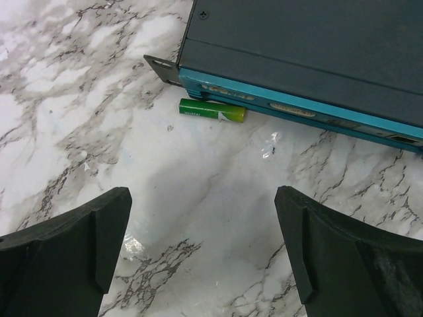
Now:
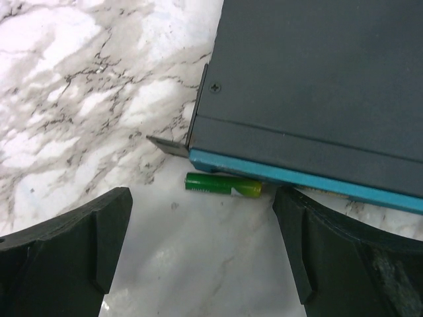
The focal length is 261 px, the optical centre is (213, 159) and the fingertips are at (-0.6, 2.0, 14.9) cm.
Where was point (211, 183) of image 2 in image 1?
[201, 108]
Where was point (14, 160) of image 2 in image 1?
[35, 85]
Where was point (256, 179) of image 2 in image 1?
[240, 104]
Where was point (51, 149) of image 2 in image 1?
[66, 76]
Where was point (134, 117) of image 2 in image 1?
[138, 49]
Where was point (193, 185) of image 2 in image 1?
[186, 109]
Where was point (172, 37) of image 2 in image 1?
out of view
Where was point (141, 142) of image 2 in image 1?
[143, 73]
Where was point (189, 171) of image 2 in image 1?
[183, 97]
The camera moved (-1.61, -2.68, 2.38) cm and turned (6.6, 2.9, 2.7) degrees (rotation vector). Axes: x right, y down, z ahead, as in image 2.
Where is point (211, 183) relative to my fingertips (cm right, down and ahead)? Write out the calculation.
Same point in image 1: (201, 108)
Lens distortion: small
Without the rotation = (201, 108) rotated by (-6.6, -2.9, -2.7) degrees = (186, 139)
Shift in y = 139 − 183 = -44 px
Pixels from centre = 139 − 159 = -20 px
Depth = (focal length × move down − pixels from centre × move ahead) / shift = (261 × (-2.68) − (-20) × 2.38) / (-44) = (-699.48 − (-47.6)) / (-44) = -651.88 / (-44) = 14.8 cm
Right of the camera = (x − centre x) × depth / focal length = (211 − 213) × 14.8 / 261 = -0.1 cm
Down from the camera = (y − centre y) × depth / focal length = (183 − 159) × 14.8 / 261 = 1.4 cm
Offset = (right, down, depth) − fingertips = (-0.1, 1.4, 14.8) − (-0.6, 2.0, 14.9) = (0.5, -0.6, -0.1) cm
Between the fingers? yes
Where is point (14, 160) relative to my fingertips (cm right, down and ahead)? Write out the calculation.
Same point in image 1: (35, 85)
Lens distortion: small
Without the rotation = (35, 85) rotated by (-6.6, -2.9, -2.7) degrees = (17, 123)
Shift in y = 123 − 160 = -37 px
Pixels from centre = 123 − 159 = -36 px
Depth = (focal length × move down − pixels from centre × move ahead) / shift = (261 × (-2.68) − (-36) × 2.38) / (-37) = (-699.48 − (-85.68)) / (-37) = -613.8 / (-37) = 16.6 cm
Right of the camera ≈ -12.9 cm
Down from the camera ≈ 0.0 cm
Offset = (right, down, depth) − fingertips = (-12.9, 0.0, 16.6) − (-0.6, 2.0, 14.9) = (-12.3, -2.0, 1.7) cm
Between the fingers? no
